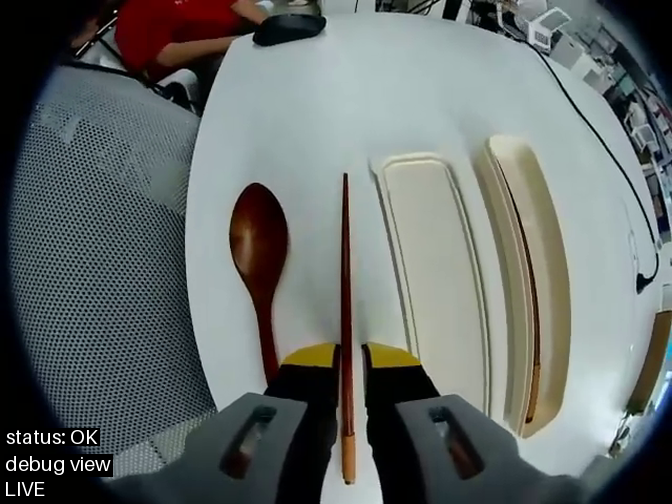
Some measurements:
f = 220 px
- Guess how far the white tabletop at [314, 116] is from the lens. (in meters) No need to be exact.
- 0.16 m
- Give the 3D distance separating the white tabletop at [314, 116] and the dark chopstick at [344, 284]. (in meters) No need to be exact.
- 0.13 m
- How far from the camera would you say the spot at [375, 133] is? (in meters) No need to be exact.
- 0.15 m
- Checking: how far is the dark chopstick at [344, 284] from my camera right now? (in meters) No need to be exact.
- 0.13 m
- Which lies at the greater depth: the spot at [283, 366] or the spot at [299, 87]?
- The spot at [299, 87]
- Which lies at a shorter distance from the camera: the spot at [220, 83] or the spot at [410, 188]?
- The spot at [410, 188]
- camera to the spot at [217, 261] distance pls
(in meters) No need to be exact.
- 0.14 m
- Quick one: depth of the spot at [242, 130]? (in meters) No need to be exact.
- 0.16 m
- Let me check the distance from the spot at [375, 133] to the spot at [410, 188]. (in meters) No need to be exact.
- 0.05 m
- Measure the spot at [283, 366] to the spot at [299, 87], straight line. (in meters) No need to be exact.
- 0.22 m
